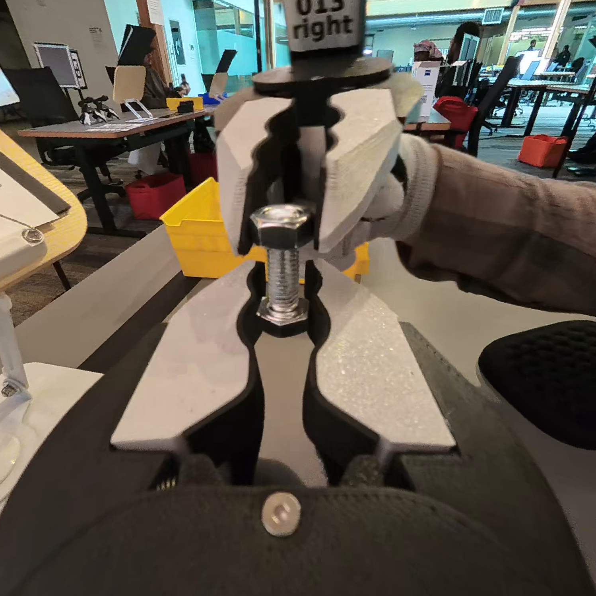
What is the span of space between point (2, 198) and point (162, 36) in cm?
474.5

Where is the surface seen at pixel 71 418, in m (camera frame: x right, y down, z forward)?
(-0.048, 0.025, 0.066)

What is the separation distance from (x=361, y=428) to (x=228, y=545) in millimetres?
32

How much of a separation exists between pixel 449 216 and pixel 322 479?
0.220 metres

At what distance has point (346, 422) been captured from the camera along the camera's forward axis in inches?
2.66

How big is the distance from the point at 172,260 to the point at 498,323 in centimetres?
50.1

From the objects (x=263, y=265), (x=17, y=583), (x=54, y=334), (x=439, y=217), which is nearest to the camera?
(x=17, y=583)

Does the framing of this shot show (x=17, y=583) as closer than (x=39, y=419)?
Yes

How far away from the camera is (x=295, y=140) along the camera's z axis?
14.4 centimetres

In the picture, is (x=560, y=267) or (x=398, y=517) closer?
(x=398, y=517)

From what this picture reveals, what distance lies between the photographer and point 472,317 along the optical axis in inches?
16.77

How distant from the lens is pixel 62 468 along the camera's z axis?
0.187 ft

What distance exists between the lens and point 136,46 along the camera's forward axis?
2.026m

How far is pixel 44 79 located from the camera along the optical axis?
2.395m

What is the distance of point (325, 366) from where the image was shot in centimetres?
7.9

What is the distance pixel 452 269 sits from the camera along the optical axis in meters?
0.245

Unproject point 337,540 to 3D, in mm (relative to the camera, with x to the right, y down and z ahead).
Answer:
(6, 35, 47)

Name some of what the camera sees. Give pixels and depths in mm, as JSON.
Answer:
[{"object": "nut", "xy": [281, 314], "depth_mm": 99}]
